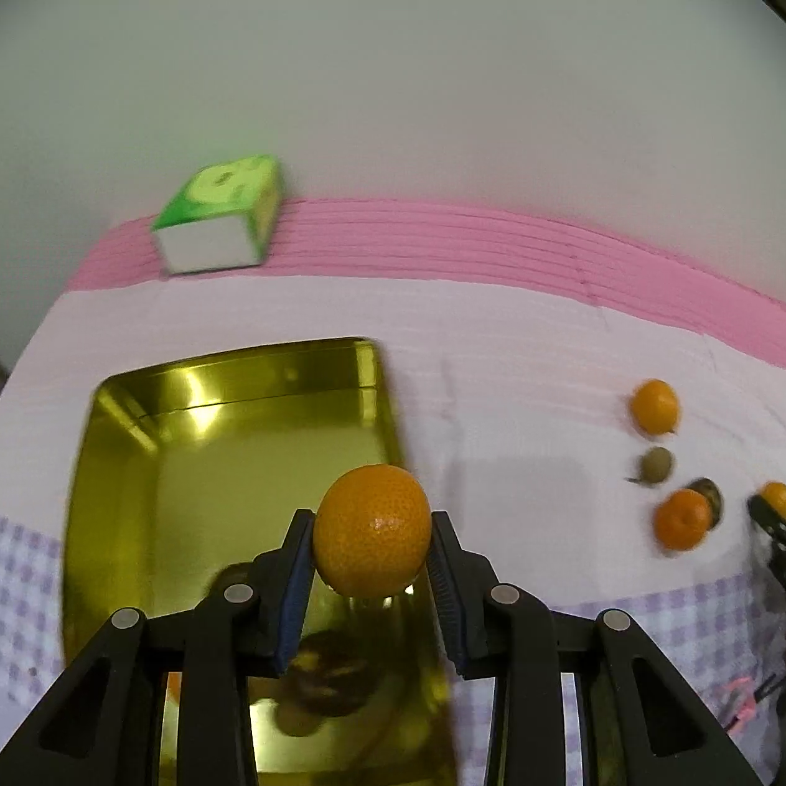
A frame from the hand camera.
For my lab report, what is the width of the orange seen at column 373, row 518? (Unit: millimeters) Leave out the unit. Answer: 33
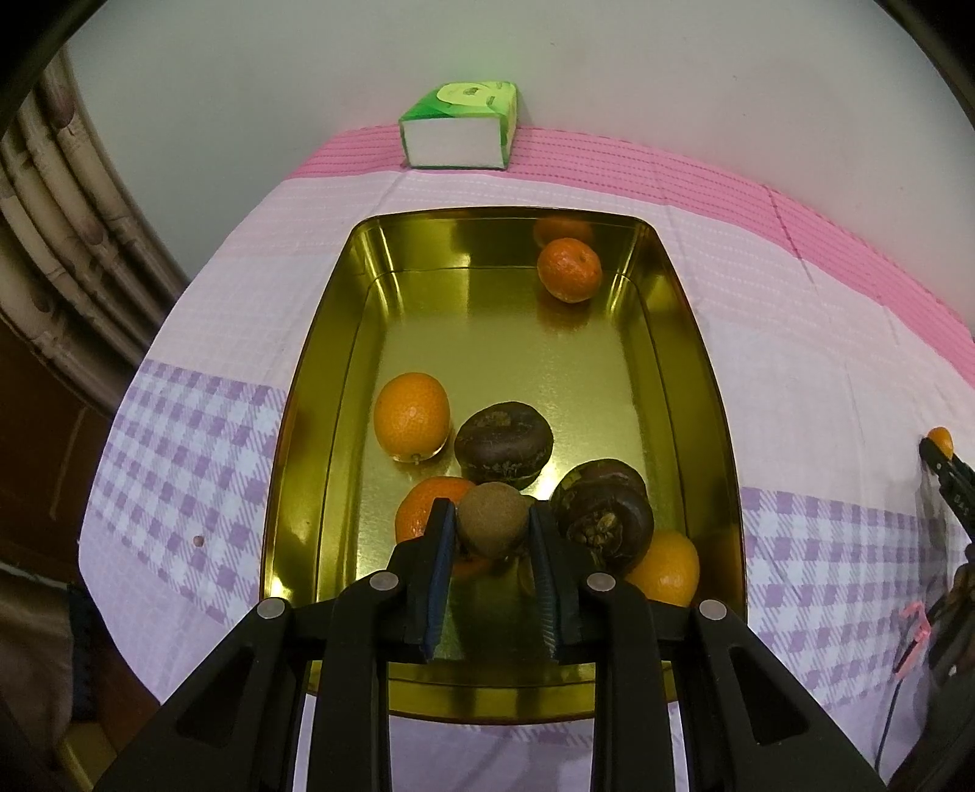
For my lab report, what is the width of the orange fruit seen at column 411, row 413? (Unit: millimeters) Leave out the unit. Answer: 34
